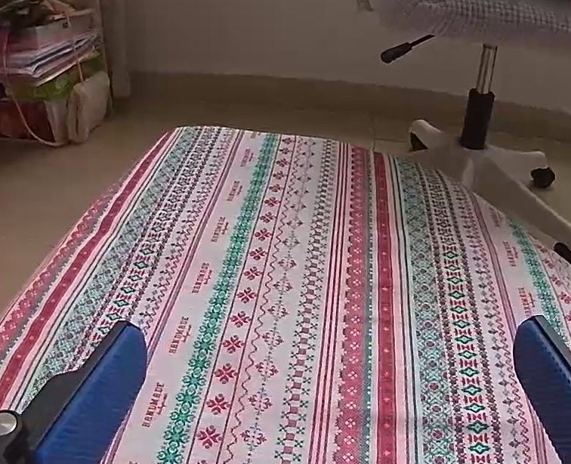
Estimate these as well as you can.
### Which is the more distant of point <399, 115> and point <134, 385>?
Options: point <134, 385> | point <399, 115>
point <399, 115>

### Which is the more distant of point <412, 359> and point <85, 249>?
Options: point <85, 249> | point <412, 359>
point <85, 249>

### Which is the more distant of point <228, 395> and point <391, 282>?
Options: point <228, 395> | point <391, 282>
point <391, 282>

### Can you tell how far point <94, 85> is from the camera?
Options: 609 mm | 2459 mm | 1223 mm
1223 mm

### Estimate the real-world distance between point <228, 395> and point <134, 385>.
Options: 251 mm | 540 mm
251 mm

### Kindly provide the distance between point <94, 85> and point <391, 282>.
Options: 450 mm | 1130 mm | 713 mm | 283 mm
1130 mm

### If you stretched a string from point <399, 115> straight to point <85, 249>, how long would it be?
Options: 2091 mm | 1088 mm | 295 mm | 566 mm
1088 mm

